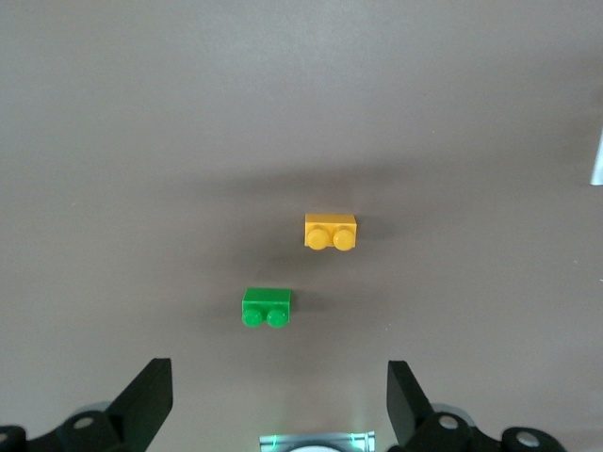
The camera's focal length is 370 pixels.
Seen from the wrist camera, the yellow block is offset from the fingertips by 42 mm to the right.
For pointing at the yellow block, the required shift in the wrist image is up.
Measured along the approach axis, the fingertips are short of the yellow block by 285 mm.
